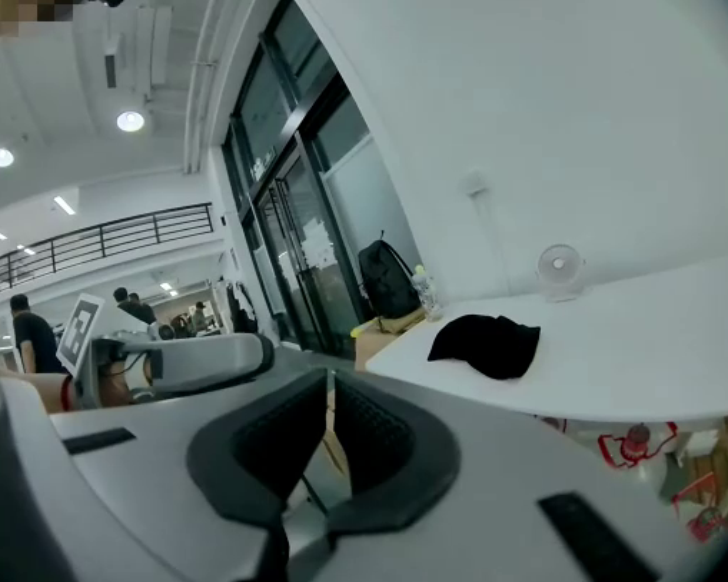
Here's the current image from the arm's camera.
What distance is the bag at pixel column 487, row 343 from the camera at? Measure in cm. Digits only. 54
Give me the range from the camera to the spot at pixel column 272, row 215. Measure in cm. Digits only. 278
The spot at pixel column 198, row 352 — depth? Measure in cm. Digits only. 11
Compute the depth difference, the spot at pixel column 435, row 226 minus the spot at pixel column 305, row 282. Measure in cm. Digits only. -155
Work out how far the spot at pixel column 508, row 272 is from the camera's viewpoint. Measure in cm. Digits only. 89
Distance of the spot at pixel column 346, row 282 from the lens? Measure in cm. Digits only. 214
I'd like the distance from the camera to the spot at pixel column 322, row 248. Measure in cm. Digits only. 226
